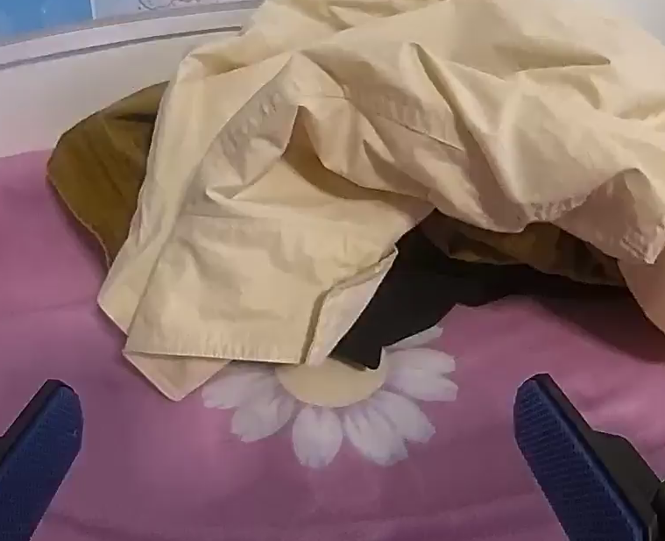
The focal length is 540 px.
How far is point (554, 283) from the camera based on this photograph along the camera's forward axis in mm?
281

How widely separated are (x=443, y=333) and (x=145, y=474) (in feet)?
0.51

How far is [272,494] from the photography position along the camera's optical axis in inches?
8.16

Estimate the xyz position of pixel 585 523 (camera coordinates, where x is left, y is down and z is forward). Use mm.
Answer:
(-47, 47, 83)

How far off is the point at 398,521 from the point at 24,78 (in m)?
0.34

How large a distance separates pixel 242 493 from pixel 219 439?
0.03 metres

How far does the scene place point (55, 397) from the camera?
3.86 inches

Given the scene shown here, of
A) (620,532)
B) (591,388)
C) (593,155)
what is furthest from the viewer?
(591,388)

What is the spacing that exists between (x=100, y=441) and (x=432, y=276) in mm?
179

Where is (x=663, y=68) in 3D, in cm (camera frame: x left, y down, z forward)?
(-19.3, -11.0, 25.2)

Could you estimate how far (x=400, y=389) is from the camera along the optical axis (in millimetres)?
236

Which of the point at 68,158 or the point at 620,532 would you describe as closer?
the point at 620,532

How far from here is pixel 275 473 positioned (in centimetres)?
21.5

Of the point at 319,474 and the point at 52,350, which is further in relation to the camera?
the point at 52,350

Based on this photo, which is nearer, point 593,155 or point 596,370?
point 593,155

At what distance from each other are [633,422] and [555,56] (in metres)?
0.18

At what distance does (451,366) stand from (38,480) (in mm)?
192

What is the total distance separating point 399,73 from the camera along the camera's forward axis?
0.18 m

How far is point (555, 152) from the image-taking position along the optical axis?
0.598 ft

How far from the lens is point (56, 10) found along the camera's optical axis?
28.0 centimetres

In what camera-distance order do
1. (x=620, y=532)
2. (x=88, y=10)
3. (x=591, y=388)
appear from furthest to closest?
(x=88, y=10) > (x=591, y=388) > (x=620, y=532)

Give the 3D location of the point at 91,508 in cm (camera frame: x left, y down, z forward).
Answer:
(10.2, 10.6, 20.1)

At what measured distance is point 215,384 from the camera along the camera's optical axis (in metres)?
0.25
